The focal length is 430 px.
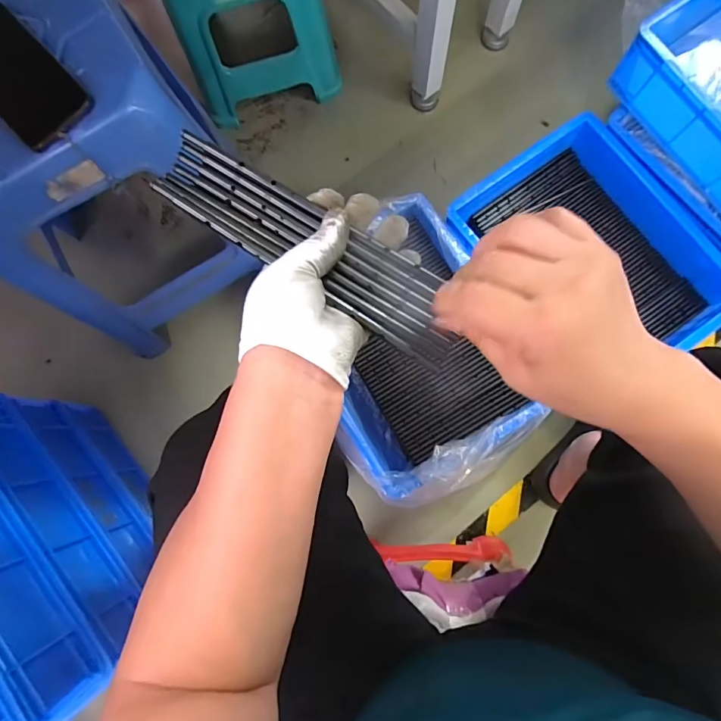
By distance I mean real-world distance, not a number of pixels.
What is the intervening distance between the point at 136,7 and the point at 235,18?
189 millimetres

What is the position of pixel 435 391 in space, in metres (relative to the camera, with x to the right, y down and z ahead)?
(0.120, 0.050, 0.699)

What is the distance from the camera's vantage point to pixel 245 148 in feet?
2.80

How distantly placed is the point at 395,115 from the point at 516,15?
0.28 metres

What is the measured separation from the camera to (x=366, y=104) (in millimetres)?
900

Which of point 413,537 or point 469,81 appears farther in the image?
point 469,81

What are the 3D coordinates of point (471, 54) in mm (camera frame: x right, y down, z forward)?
(230, -632, 896)

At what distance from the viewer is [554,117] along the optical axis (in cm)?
85.2

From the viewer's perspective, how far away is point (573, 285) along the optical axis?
8.16 inches

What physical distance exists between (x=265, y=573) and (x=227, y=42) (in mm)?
1028

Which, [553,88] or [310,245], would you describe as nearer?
[310,245]

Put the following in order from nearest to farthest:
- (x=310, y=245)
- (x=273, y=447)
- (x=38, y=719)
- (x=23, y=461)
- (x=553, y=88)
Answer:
1. (x=273, y=447)
2. (x=310, y=245)
3. (x=38, y=719)
4. (x=23, y=461)
5. (x=553, y=88)

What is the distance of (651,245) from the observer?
77.3cm

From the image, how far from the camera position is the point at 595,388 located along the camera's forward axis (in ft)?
0.72

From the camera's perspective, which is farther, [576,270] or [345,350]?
[345,350]

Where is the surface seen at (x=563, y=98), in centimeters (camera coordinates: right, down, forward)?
(39.7, -51.3, 84.8)

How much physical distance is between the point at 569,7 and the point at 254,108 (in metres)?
0.63

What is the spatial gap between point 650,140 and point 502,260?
2.399 ft

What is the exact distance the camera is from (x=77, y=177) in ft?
1.44

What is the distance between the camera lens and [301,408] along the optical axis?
0.25 m

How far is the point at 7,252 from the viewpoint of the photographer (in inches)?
17.89

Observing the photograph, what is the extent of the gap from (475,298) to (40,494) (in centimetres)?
58.7

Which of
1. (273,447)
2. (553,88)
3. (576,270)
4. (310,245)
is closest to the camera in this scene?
(576,270)
